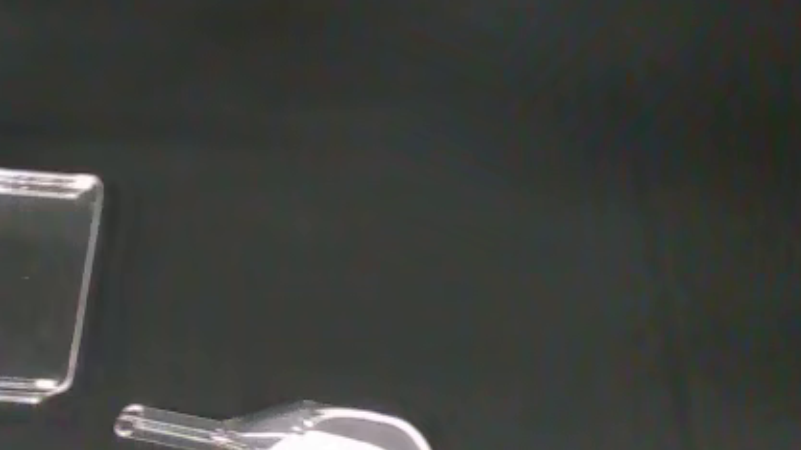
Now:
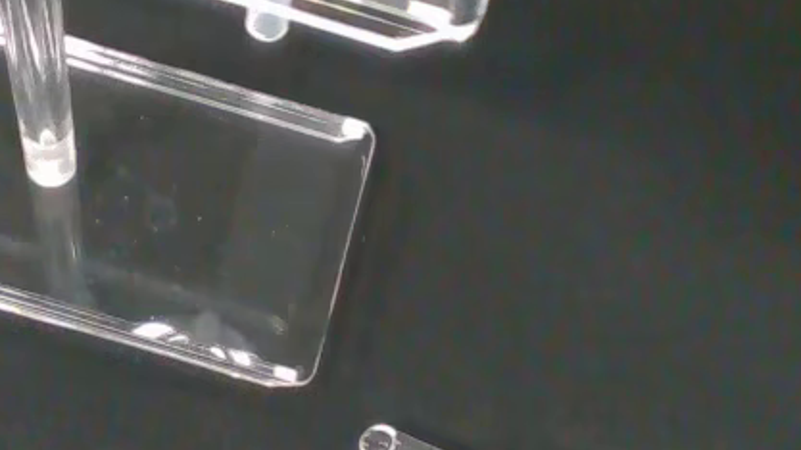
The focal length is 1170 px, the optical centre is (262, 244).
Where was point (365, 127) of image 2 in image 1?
[94, 180]
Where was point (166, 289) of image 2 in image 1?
out of view
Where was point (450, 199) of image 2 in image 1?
[174, 221]
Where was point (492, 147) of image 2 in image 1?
[205, 175]
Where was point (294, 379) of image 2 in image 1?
[53, 387]
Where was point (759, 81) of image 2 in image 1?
[422, 86]
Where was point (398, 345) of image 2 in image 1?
[144, 344]
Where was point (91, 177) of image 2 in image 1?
out of view
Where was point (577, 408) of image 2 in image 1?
[307, 364]
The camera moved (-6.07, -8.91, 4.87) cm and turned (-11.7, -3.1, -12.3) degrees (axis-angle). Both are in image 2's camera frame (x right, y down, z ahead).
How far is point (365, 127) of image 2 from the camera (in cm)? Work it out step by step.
In image 1: (94, 180)
Lens distortion: small
Corrected for the turn = (94, 180) rotated by (11.7, 3.1, 12.3) degrees = (197, -92)
Disparity in y = -92 - 127 = -219 px
Pixels from centre = -92 - 244 = -336 px
Depth = (focal length × move down - pixels from centre × move ahead) / disparity = (1170 × (-8.91) - (-336) × 4.87) / (-219) = (-10424.7 - (-1636.32)) / (-219) = -8788.38 / (-219) = 40.1 cm
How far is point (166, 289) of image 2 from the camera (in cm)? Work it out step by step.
In image 1: out of view, so can't triangulate
Depth by eye ≈ 37.1 cm
